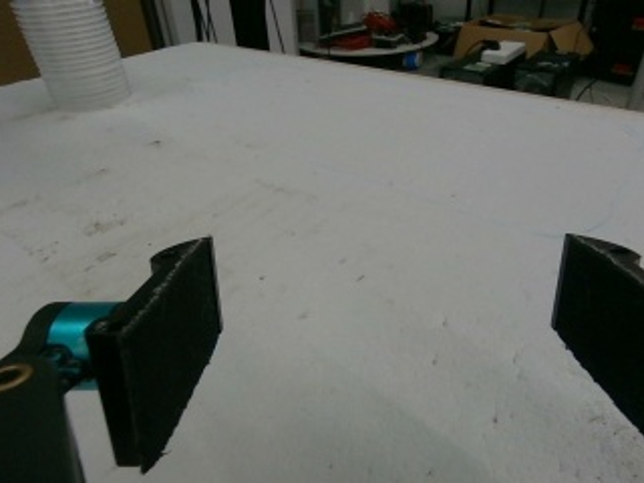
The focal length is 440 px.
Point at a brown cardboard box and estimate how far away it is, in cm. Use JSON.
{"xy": [548, 35], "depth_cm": 140.5}
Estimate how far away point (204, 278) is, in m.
0.094
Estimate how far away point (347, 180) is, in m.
0.264
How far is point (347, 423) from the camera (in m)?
0.135
